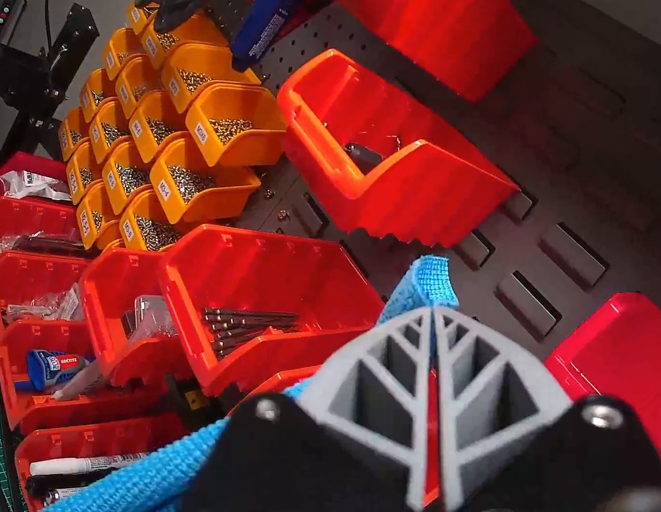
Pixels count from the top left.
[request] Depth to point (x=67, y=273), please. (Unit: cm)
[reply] 61.3 cm
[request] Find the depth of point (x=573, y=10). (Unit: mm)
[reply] 330 mm
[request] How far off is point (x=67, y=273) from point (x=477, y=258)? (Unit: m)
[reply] 0.505 m
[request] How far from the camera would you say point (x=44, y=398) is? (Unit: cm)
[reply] 49.3 cm
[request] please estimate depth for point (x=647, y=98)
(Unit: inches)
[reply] 11.4 in
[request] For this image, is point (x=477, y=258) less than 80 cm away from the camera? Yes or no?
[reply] yes
